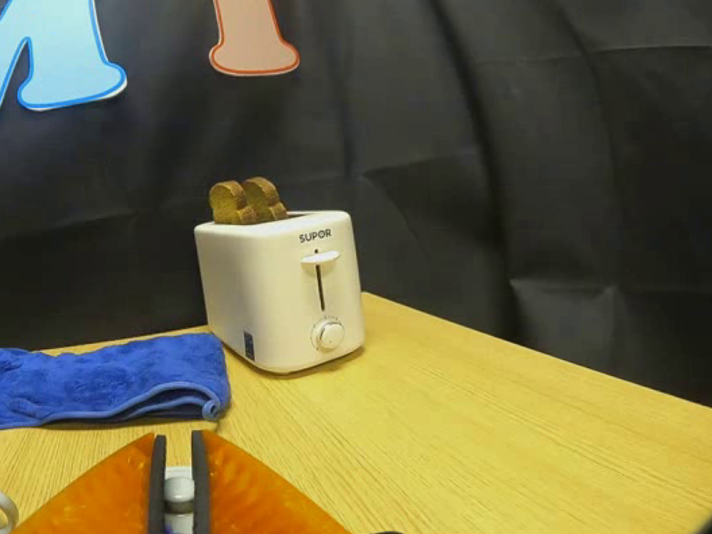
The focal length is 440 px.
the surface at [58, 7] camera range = 42 cm
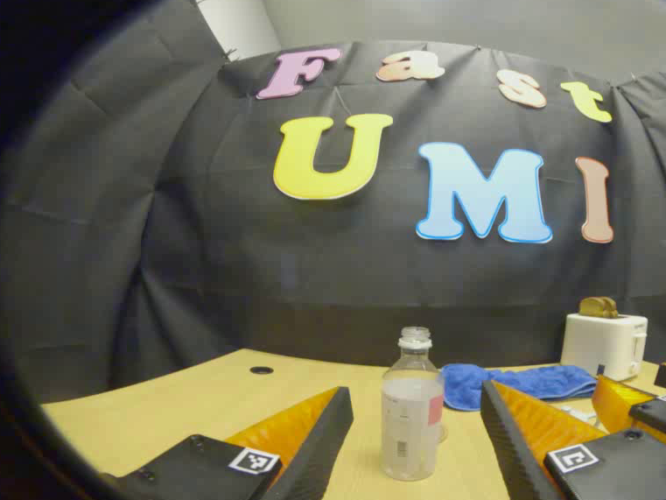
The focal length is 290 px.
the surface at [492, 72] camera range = 71 cm
